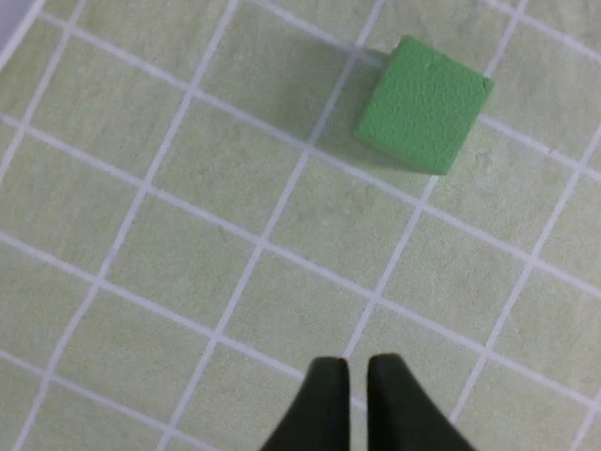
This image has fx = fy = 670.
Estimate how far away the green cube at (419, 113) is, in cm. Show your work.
Actual size ≈ 3.7 cm
Edge pixels: (396, 158), (449, 58)
Apparent size = √((449 − 396)² + (158 − 58)²) = 113 px
Distance from the camera = focal length × actual size ÷ apparent size = 670 × 3.7 ÷ 113 = 21.9 cm
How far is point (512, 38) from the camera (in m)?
0.26
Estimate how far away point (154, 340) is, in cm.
26.1
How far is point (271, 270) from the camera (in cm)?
26.1
